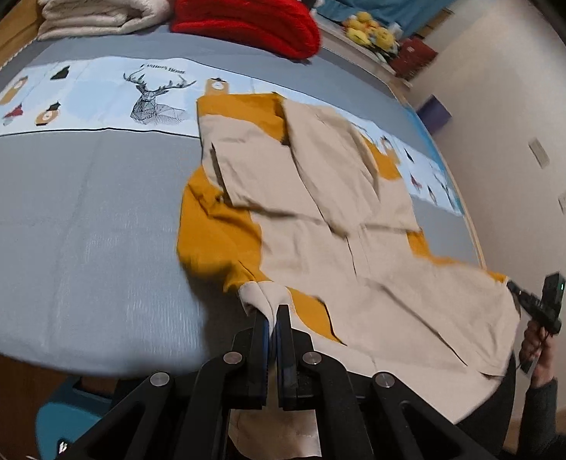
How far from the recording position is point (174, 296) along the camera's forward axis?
0.863 feet

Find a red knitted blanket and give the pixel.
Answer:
(247,18)

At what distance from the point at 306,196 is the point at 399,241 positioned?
248 mm

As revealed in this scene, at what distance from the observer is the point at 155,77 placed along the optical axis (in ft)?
1.326

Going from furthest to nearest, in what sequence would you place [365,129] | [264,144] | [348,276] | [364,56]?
[364,56], [365,129], [264,144], [348,276]

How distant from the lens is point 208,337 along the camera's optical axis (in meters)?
0.262

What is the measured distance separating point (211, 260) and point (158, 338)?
4.63 inches

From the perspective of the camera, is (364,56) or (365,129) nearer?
(365,129)

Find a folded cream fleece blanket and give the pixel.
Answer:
(97, 10)

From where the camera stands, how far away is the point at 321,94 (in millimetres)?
703

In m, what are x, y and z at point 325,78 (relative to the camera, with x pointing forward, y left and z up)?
(0.807, -0.175, 0.616)

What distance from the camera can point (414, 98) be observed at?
1329mm

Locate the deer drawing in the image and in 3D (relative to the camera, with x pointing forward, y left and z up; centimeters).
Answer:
(146,106), at (36.2, 26.3, 25.1)

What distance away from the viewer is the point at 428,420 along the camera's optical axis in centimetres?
4.0

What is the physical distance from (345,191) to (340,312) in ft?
0.816

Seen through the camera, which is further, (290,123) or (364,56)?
(364,56)

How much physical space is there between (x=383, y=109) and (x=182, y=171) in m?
1.032

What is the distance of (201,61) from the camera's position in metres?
0.501

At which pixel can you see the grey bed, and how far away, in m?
(82, 218), 0.237 m

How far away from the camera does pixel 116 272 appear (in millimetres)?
238

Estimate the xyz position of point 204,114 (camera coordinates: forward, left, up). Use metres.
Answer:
(0.395, 0.145, 0.223)
